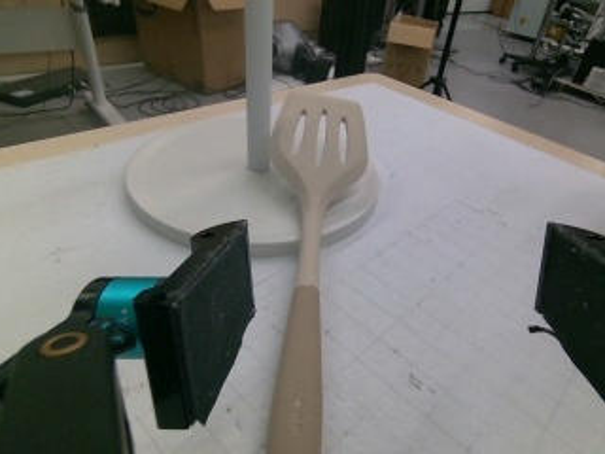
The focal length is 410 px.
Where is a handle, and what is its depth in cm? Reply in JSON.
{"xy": [295, 419], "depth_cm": 17.7}
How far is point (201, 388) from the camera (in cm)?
7.4
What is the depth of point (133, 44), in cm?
218.7
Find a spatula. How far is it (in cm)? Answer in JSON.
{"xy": [318, 120], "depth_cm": 33.4}
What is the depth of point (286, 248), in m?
0.282
